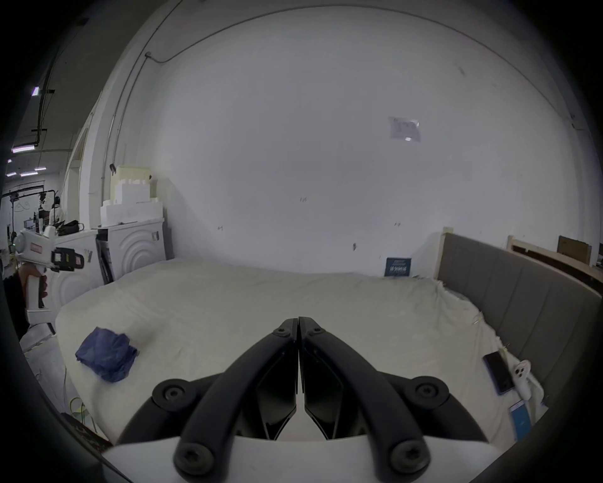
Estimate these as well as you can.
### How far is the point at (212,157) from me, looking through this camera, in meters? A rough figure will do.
1.20 meters.

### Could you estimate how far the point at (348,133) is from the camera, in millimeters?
980 millimeters.

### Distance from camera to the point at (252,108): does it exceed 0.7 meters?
Yes.

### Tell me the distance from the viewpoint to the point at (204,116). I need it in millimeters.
1147 millimeters.

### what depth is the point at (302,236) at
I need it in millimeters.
1161 millimeters.

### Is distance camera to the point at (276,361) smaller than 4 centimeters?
No.

